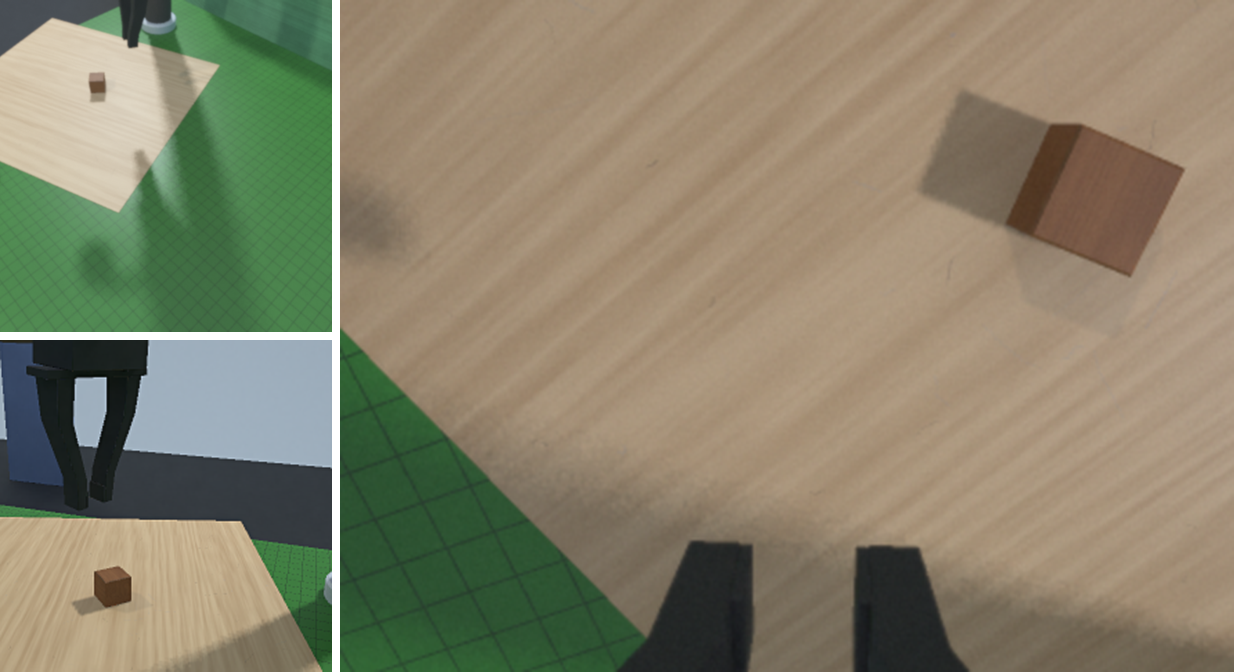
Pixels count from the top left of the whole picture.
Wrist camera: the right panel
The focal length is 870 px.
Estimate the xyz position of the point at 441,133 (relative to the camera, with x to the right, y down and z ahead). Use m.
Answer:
(-0.099, -0.058, 0.261)

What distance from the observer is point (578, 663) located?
30.1 cm

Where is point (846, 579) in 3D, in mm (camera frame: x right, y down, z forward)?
(20, 82, 290)

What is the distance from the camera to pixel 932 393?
0.275 m

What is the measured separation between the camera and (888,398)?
0.904 ft

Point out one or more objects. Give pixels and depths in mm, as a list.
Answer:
- cube (1094, 196): 230 mm

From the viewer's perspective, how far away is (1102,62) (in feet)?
0.825

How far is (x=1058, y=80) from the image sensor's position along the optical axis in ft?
0.830

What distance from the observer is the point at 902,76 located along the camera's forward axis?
254mm

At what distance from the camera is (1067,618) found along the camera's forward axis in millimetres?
292

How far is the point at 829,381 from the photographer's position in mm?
275
